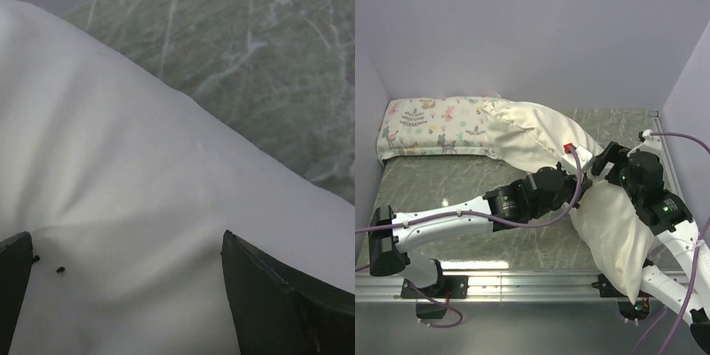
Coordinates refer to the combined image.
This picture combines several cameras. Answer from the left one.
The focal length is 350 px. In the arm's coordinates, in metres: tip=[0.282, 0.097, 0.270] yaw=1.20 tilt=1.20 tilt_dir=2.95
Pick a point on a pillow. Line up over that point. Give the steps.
Pillow: pixel (24, 119)
Where the gripper would land: (133, 244)
Error right in the image ~ -0.056 m
Error up in the image ~ 0.067 m
Image right, in the arm's axes = (cos(yaw), sin(yaw)) = (cos(1.20), sin(1.20)) = (0.362, 0.932)
Image up, in the arm's axes = (-sin(yaw), cos(yaw)) = (-0.932, 0.362)
Move = error right * image right + error up * image up = -0.056 * (0.362, 0.932) + 0.067 * (-0.932, 0.362) = (-0.083, -0.028) m
Target = tip + move = (0.282, 0.097) + (-0.083, -0.028) = (0.199, 0.069) m
Length of the move = sqrt((-0.083)**2 + (-0.028)**2) = 0.088 m
Lined up before the move (within 0.02 m)? 0.088 >= 0.02, so no
